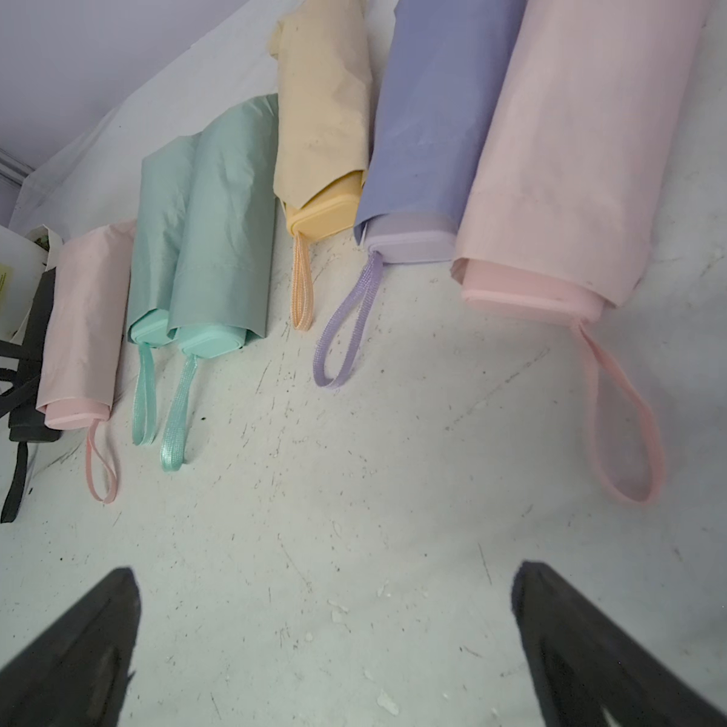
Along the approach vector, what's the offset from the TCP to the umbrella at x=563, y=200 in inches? 4.0 in
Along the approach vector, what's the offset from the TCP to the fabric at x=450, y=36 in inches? 7.3 in
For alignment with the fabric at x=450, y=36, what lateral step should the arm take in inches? 2.4 in right
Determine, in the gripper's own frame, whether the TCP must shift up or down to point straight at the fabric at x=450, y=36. up
